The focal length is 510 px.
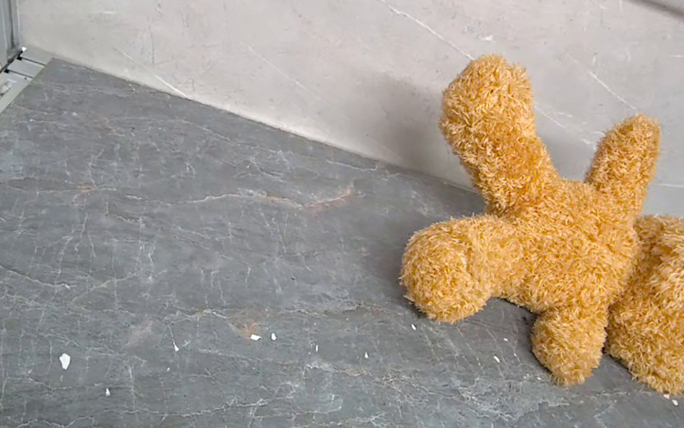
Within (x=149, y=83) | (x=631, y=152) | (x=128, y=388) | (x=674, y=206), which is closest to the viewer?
(x=128, y=388)

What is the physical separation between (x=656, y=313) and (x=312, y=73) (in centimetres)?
37.2

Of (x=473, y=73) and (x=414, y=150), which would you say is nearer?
(x=473, y=73)

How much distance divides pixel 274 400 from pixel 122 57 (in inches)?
16.22

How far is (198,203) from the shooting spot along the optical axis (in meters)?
0.431

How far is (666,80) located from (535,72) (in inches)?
4.96

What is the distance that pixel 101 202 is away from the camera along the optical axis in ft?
1.283

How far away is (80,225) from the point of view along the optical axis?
36.6 cm

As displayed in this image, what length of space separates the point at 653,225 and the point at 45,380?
1.590 feet

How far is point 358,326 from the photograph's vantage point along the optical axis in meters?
0.397

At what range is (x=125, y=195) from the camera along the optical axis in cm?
40.7

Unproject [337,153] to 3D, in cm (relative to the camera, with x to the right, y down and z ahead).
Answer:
(-0.9, -6.0, 56.6)

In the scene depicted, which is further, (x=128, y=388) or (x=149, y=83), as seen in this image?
(x=149, y=83)

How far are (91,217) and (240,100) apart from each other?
24.7 cm

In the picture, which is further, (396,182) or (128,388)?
(396,182)

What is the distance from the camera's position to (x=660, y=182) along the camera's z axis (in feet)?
2.125

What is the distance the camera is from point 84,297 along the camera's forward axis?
1.057 feet

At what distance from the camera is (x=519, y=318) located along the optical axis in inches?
18.66

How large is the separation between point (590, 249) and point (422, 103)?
22.3cm

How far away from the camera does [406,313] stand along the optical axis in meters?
0.427

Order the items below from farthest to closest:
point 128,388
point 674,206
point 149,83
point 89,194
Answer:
point 674,206
point 149,83
point 89,194
point 128,388

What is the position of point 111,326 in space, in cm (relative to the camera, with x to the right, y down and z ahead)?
(-15.5, 7.0, 31.4)

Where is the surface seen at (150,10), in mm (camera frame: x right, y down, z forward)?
(-205, -200, 525)
